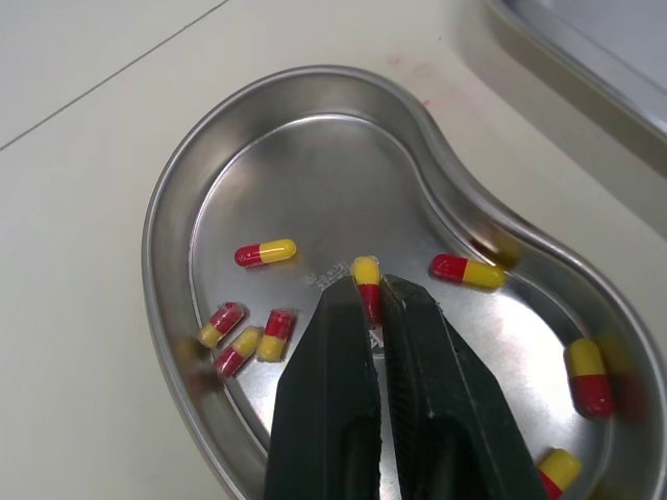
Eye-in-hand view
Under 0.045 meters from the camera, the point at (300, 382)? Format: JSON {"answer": false}
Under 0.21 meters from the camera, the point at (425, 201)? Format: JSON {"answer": true}
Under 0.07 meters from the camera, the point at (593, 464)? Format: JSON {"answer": false}
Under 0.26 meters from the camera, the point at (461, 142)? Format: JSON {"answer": true}
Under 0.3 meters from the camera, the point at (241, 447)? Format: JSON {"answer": true}
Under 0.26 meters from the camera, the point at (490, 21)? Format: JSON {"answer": true}
